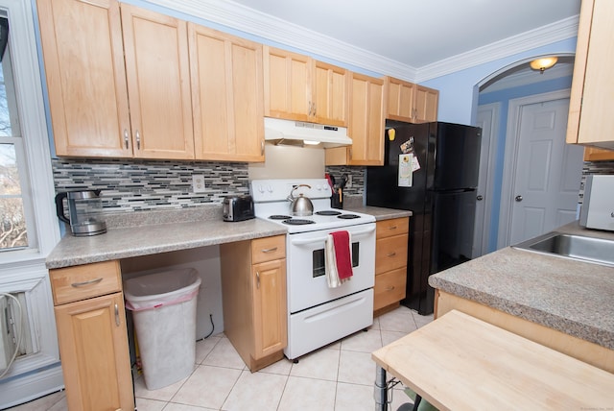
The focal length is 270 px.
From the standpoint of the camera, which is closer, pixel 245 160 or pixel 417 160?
pixel 245 160

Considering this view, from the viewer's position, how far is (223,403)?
1463 mm

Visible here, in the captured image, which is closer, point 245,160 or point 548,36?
point 245,160

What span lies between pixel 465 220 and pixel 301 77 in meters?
1.99

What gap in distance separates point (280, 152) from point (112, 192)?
120 centimetres

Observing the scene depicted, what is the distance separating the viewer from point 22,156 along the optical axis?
148 centimetres

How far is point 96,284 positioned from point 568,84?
4.44 metres

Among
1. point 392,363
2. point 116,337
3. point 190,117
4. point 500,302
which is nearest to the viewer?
point 392,363

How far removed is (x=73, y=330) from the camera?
1.14 m

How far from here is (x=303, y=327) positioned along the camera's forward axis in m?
1.75

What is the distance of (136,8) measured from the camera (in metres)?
1.42

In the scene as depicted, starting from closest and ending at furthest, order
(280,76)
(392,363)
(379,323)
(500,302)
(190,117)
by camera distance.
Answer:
(392,363)
(500,302)
(190,117)
(280,76)
(379,323)

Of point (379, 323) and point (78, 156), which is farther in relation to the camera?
point (379, 323)

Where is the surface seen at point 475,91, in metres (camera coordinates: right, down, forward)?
(1.68, -1.14, 2.67)

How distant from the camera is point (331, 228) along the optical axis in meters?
1.77

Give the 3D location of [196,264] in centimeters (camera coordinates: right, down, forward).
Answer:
(-82, 44, 198)

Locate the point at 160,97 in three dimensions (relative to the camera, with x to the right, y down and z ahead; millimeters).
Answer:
(-832, -614, 1517)

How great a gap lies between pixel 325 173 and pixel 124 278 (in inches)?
68.9

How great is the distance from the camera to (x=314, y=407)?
4.71 ft

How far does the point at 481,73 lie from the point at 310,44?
168 cm

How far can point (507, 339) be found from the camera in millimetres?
713

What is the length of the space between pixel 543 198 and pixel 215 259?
12.0 ft

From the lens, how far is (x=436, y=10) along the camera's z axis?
75.6 inches
